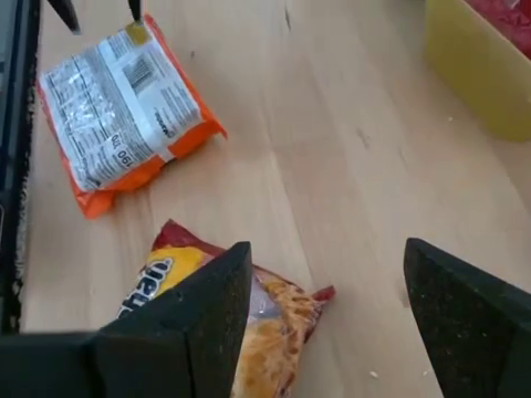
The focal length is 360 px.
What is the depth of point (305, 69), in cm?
28.9
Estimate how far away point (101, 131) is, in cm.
24.3
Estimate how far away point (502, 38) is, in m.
0.193
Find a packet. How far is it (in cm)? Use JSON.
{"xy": [131, 117], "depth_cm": 24.2}
